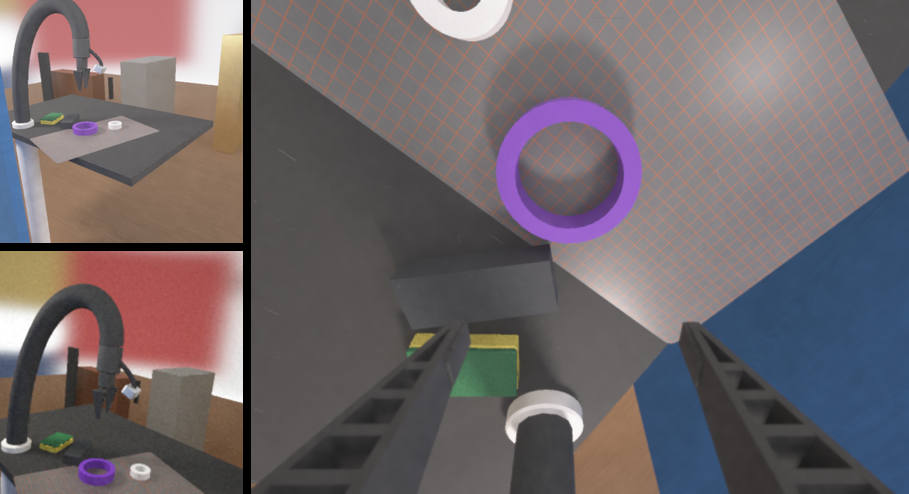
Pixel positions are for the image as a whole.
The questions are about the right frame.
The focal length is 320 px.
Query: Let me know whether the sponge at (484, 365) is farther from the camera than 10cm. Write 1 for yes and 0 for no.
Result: 1
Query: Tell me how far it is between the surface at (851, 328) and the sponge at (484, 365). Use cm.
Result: about 53.8cm
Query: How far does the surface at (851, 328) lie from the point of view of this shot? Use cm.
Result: about 48.7cm
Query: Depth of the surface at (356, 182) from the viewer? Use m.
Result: about 0.238m
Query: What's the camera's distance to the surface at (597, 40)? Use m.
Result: about 0.204m
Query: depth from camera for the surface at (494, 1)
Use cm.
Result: about 17.6cm
